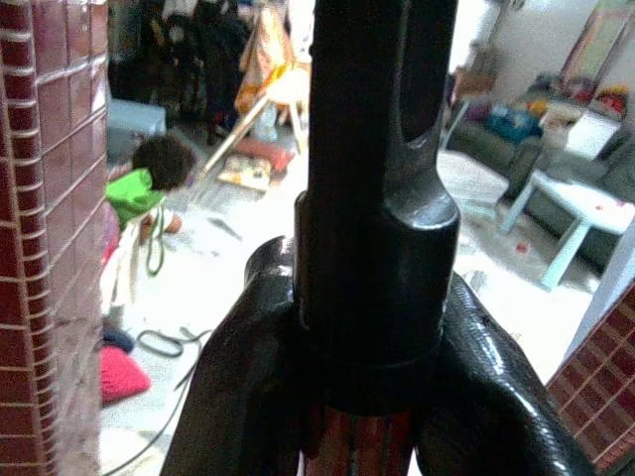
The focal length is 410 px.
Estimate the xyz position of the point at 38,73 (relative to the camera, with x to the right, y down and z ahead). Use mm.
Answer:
(-193, -115, 276)

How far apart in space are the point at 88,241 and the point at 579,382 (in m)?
0.909

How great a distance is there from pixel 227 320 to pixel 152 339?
47.46 inches

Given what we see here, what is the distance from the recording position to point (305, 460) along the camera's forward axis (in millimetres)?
72

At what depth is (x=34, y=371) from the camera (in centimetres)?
38.2

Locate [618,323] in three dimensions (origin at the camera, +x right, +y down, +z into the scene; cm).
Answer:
(56.8, 15.9, 75.6)

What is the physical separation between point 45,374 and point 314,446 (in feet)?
1.395

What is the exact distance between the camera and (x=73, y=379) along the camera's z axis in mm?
465

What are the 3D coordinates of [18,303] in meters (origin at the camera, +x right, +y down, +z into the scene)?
(-0.255, 0.055, 0.341)

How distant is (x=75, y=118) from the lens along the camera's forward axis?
1.169ft

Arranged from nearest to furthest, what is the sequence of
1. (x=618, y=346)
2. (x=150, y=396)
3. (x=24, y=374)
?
(x=24, y=374), (x=618, y=346), (x=150, y=396)

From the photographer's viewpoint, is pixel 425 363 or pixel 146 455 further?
pixel 146 455

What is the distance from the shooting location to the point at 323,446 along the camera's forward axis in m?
0.068

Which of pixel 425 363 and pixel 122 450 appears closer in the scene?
pixel 425 363

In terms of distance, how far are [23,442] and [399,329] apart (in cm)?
53.0

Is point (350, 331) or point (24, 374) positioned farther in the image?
point (24, 374)

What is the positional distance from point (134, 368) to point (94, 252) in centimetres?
63.8

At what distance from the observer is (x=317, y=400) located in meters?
0.064

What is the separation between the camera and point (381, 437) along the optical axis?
6.4 cm

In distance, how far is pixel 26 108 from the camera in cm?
27.5

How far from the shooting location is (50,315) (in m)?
0.365

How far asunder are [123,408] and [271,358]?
108.1 cm

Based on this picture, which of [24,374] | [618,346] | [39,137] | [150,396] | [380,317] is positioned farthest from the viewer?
[150,396]
